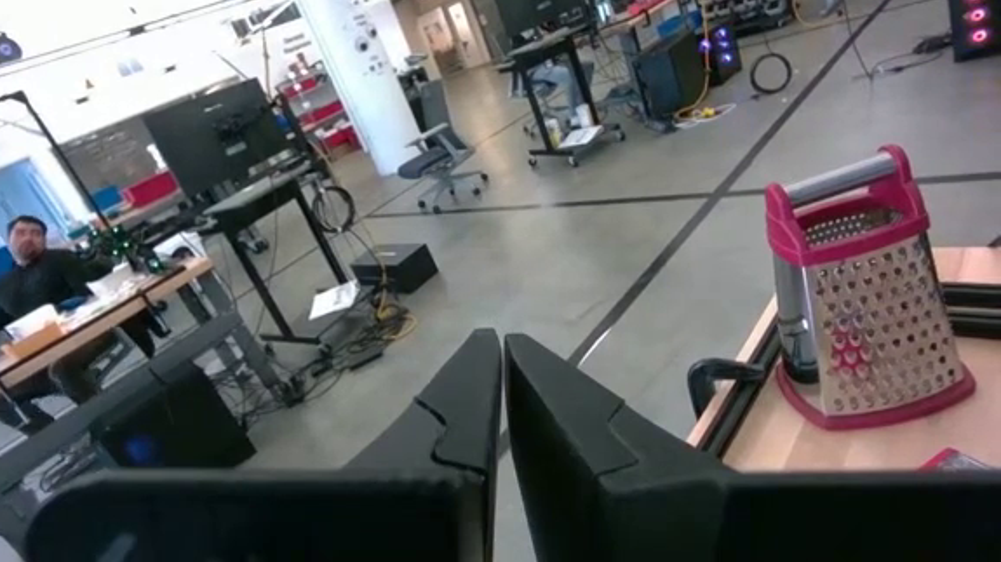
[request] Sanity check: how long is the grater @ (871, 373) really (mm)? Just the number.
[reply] 243
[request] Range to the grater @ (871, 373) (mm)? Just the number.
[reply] 518
